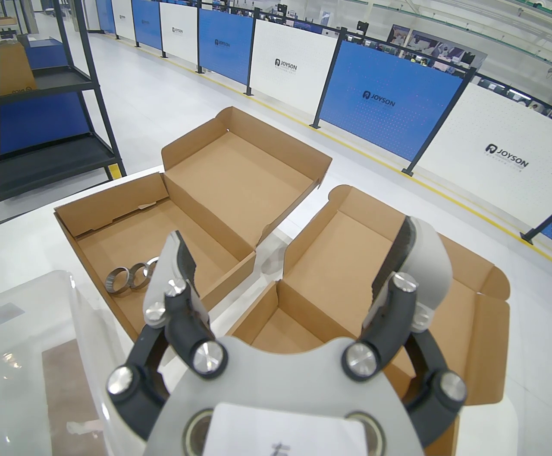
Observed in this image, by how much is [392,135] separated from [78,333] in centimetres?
288.3

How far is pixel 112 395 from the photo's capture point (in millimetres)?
55

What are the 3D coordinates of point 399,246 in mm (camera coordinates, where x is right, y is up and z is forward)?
(52, -14, 90)

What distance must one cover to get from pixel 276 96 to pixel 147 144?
2.255 meters

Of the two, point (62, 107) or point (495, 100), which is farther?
point (495, 100)

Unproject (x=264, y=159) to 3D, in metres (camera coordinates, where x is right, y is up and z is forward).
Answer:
(-0.040, 0.138, 0.517)

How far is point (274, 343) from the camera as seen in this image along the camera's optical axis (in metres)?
0.338

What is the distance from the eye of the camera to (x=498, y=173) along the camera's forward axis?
1889 mm

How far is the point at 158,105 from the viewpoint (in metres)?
2.699

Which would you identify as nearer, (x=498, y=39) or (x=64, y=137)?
(x=64, y=137)

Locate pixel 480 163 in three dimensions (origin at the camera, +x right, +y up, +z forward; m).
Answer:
(1.934, 0.489, 1.943)

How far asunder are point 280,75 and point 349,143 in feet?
5.010

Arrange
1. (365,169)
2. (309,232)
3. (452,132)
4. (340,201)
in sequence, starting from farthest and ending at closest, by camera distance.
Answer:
1. (365,169)
2. (452,132)
3. (340,201)
4. (309,232)

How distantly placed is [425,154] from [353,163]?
0.738m

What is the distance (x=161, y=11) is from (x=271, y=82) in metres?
2.903

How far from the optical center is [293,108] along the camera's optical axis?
337.2cm

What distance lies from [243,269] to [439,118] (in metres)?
2.584

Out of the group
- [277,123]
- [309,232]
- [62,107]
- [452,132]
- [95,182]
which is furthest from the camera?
[277,123]

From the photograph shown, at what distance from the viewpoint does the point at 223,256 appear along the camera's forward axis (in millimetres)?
438

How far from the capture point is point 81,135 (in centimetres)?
111.9

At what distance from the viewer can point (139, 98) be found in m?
2.740

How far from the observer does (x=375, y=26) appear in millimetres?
2831

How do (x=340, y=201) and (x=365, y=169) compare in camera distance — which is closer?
(x=340, y=201)
